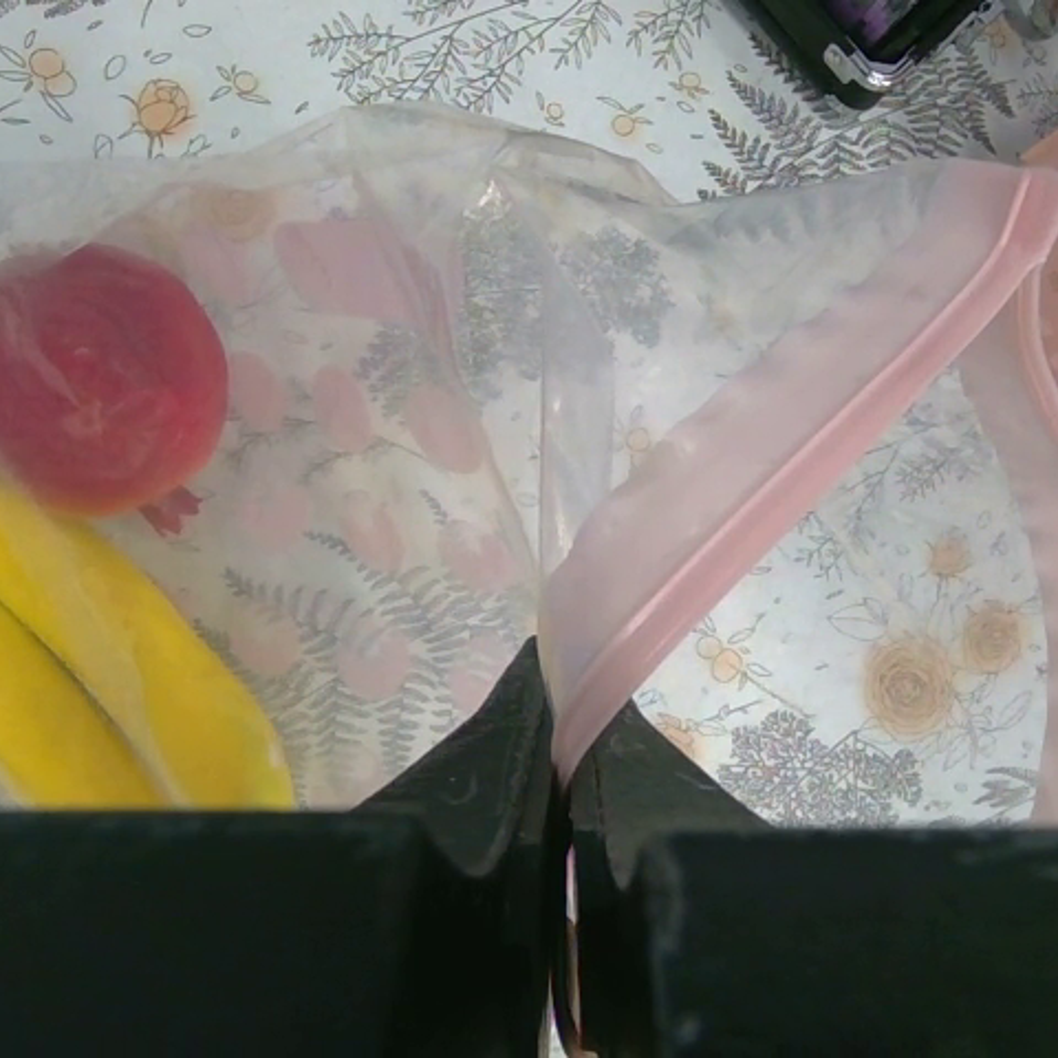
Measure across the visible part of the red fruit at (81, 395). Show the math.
Real size ≈ 7.4 cm
Opposite edges: (56, 507), (116, 249)
Apparent size = √((116 - 56)² + (507 - 249)²) = 265 px
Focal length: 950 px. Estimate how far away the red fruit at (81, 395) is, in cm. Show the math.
Distance = focal length · real size / apparent size = 950 · 7.4 / 265 = 26.5 cm
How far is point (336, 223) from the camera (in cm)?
33.0
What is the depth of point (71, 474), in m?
0.26
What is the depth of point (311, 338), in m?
0.33
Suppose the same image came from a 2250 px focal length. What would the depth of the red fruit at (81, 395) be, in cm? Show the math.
Distance = focal length · real size / apparent size = 2250 · 7.4 / 265 = 62.8 cm
